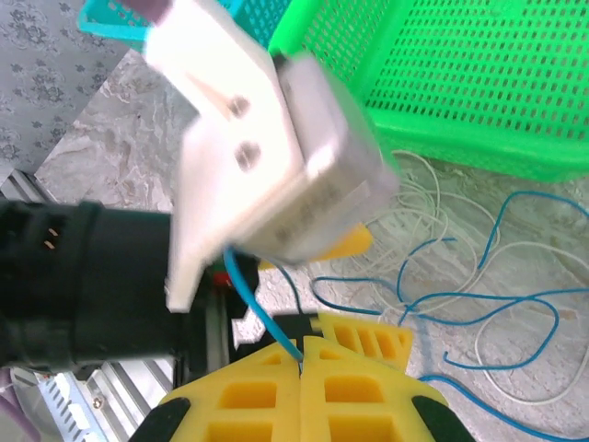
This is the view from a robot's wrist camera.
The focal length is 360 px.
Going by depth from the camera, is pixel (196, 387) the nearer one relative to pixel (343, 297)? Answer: yep
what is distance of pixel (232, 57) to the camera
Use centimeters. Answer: about 8.6 cm
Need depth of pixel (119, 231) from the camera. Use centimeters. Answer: about 12.1 cm
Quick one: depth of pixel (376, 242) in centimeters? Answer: about 28.6 cm
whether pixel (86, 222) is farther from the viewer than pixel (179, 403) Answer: yep
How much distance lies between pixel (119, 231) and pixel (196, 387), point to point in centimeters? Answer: about 7.2 cm
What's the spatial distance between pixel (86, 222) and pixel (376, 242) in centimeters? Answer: about 21.5 cm
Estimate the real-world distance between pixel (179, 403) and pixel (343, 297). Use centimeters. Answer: about 22.9 cm
